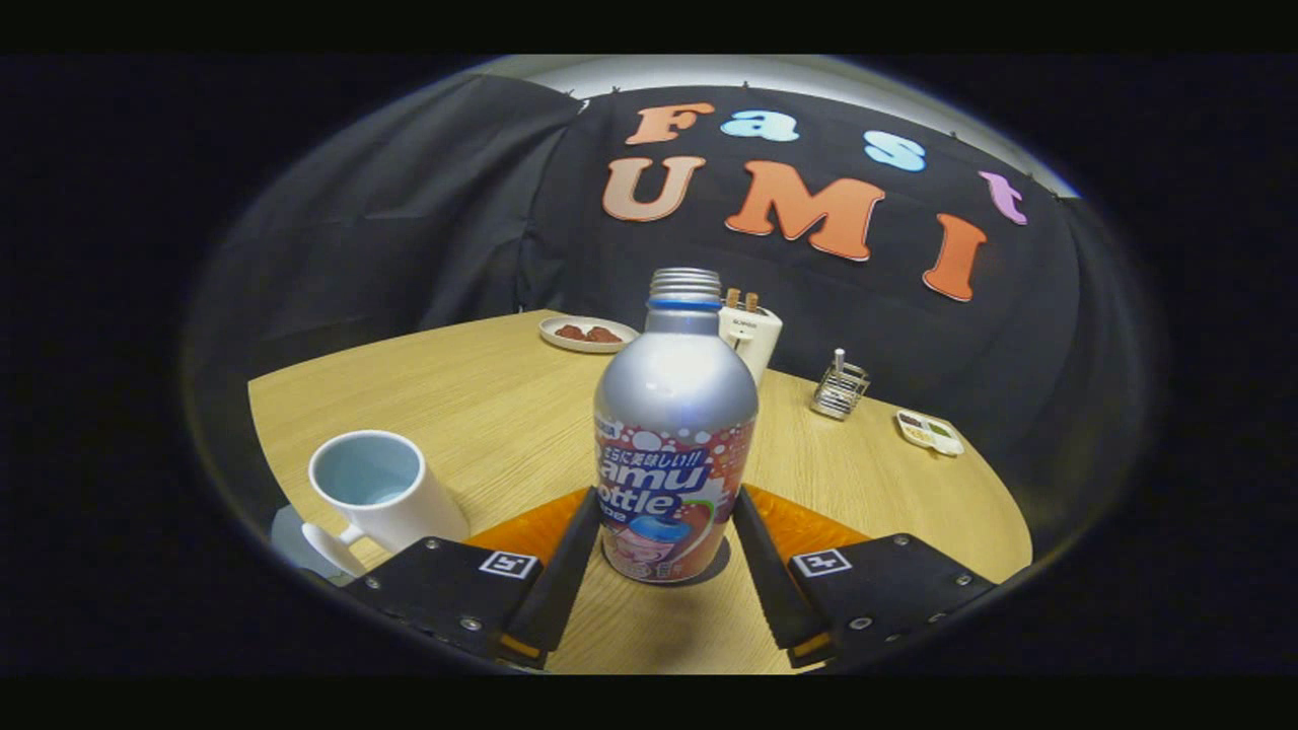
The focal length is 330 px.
To fit around the bottle, the fingers should spread 6 cm.
Between the small dish and the orange coaster, the lens is nearest to the orange coaster.
Between the bottle and the wooden table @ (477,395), the one closer to the camera is the bottle.
